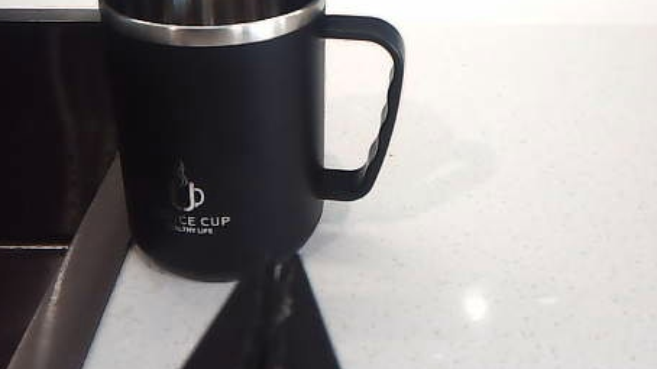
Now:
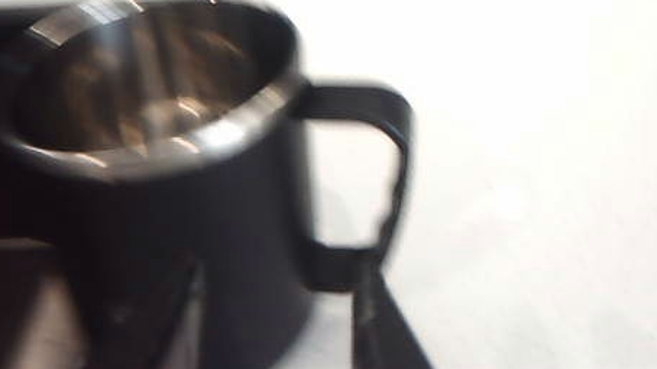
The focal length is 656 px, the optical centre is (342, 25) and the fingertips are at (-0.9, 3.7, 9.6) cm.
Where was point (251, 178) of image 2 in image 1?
[280, 68]
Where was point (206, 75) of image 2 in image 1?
[247, 4]
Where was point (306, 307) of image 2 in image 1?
[312, 207]
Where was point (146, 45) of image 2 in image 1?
out of view
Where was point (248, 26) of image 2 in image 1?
out of view
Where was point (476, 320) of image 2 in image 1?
[446, 238]
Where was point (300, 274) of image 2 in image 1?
[308, 178]
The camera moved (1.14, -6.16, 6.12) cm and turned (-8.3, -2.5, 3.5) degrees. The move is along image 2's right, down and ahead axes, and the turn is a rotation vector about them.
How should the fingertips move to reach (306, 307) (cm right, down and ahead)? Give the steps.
Match in image 1: (312, 207)
Lens distortion: small
Corrected for the turn = (312, 207) rotated by (8.3, 2.5, -3.5) degrees = (349, 108)
Parallax in y = 108 − 307 = -199 px
Pixels from centre = 108 − 25 = 83 px
Depth = (focal length × move down − pixels from centre × move ahead) / parallax = (656 × (-6.16) − 83 × 6.12) / (-199) = (-4040.96 − 507.96) / (-199) = -4548.92 / (-199) = 22.9 cm
Right of the camera = (x − centre x) × depth / focal length = (306 − 342) × 22.9 / 656 = -1.3 cm
Down from the camera = (y − centre y) × depth / focal length = (307 − 25) × 22.9 / 656 = 9.8 cm
Offset = (right, down, depth) − fingertips = (-1.3, 9.8, 22.9) − (-0.9, 3.7, 9.6) = (-0.4, 6.1, 13.3) cm
Between the fingers? no
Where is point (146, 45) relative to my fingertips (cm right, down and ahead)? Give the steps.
Match in image 1: out of view, so can't triangulate
Estimated depth ≈ 22.6 cm
Right of the camera = (x − centre x) × depth / focal length = (146 − 342) × 22.6 / 656 = -6.8 cm
Down from the camera = (y − centre y) × depth / focal length = (45 − 25) × 22.6 / 656 = 0.7 cm
Offset = (right, down, depth) − fingertips = (-6.8, 0.7, 22.6) − (-0.9, 3.7, 9.6) = (-5.9, -3.0, 13.0) cm
Between the fingers? no
